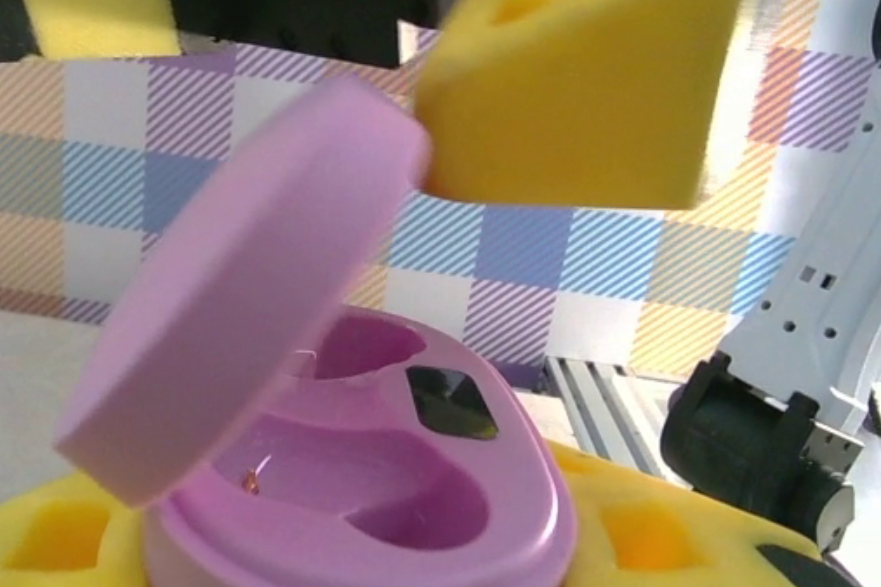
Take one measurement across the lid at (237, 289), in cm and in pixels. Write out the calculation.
True size ≈ 4.0 cm
Edges: (87, 473), (391, 102)
Size in the image = √((391 − 87)² + (473 − 102)²) = 480 px
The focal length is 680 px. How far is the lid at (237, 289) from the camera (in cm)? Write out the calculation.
Distance = focal length × true size / size in the image = 680 × 4.0 / 480 = 5.7 cm
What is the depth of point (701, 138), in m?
0.071
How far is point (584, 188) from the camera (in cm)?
7.3
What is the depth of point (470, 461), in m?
0.065
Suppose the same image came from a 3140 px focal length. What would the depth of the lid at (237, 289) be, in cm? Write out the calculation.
Distance = focal length × true size / size in the image = 3140 × 4.0 / 480 = 26.2 cm
